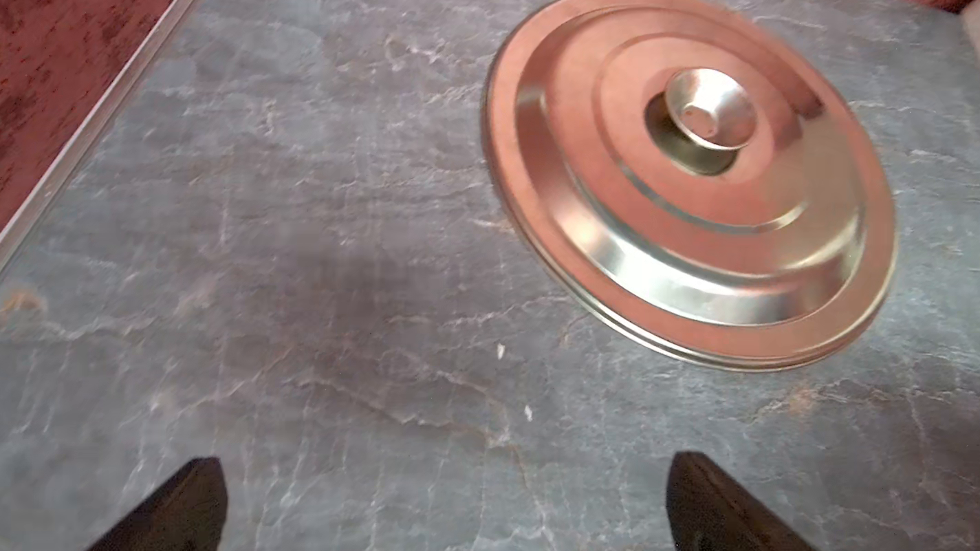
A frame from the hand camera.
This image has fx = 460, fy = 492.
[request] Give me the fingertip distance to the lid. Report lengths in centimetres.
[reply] 23.2 cm
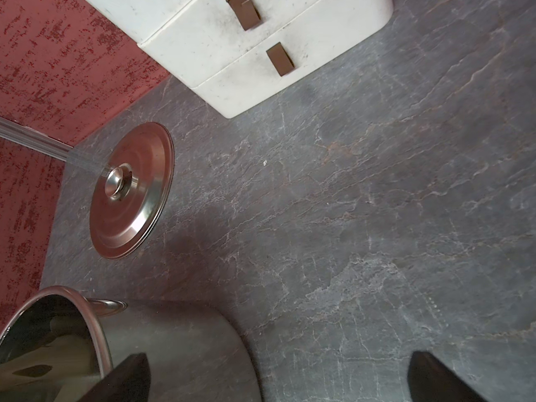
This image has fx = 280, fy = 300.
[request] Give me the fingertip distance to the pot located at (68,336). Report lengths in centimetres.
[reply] 34.8 cm
